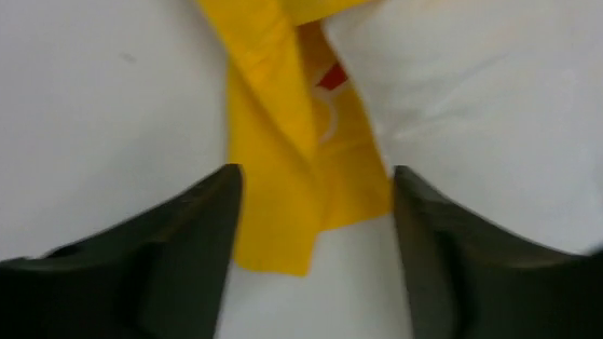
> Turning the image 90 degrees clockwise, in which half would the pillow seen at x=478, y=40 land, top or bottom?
Bottom.
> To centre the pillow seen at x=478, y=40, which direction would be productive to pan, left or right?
Right.
